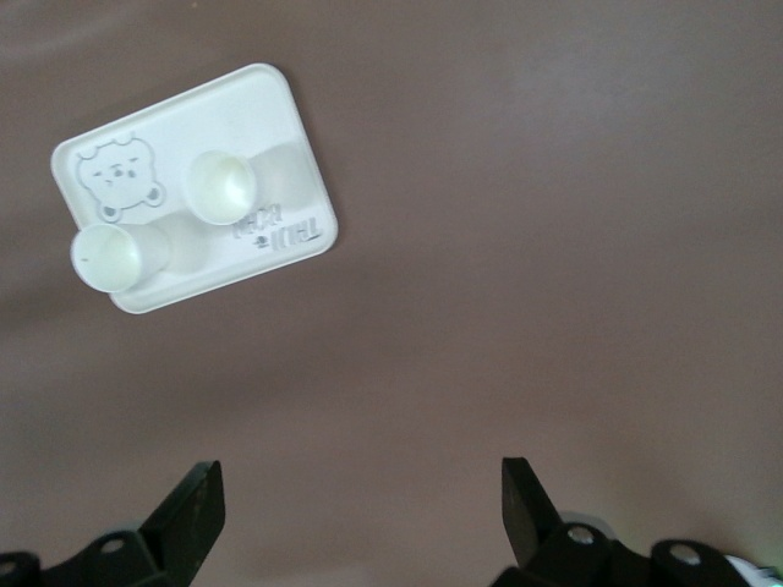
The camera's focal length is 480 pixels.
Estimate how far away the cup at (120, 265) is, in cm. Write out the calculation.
Actual size ~ 7.2 cm
Edges: (120, 225), (120, 291)
Apparent size = 291 - 225 = 66 px
Depth = focal length * actual size / apparent size = 480 * 7.2 / 66 = 52.4 cm
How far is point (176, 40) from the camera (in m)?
0.526
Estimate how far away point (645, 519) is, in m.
0.614
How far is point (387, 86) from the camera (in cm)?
51.7
